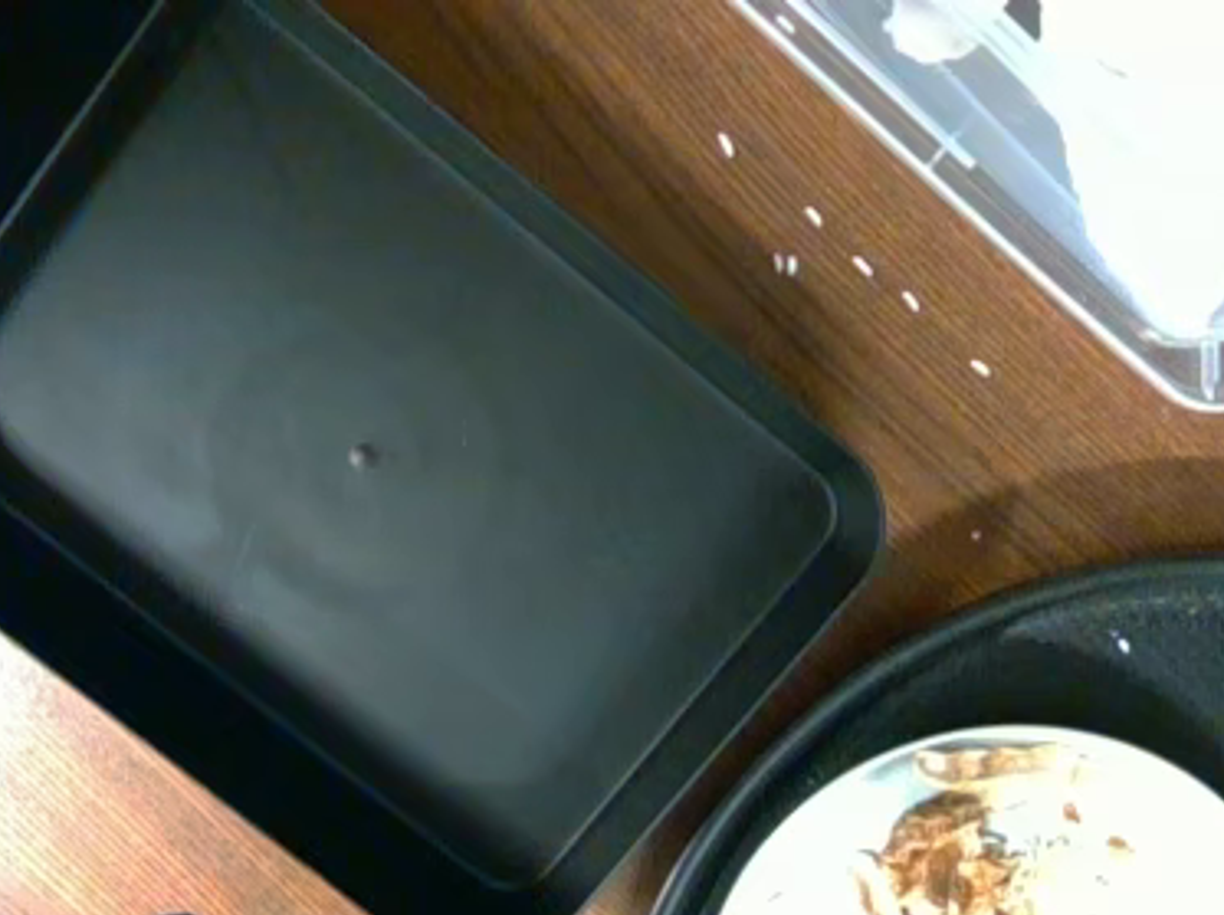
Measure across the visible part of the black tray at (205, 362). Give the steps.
Physical size ~ 19.3 cm
Edge pixels: (105, 704), (510, 175)
Apparent size = sqrt((510 - 105)**2 + (704 - 175)**2) = 666 px
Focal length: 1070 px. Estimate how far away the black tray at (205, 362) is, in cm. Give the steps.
Depth = focal length * physical size / apparent size = 1070 * 19.3 / 666 = 31.0 cm
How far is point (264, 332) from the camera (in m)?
0.321
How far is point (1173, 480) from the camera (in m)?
0.325
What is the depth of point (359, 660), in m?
0.334
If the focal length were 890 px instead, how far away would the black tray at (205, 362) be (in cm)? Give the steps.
Depth = focal length * physical size / apparent size = 890 * 19.3 / 666 = 25.8 cm
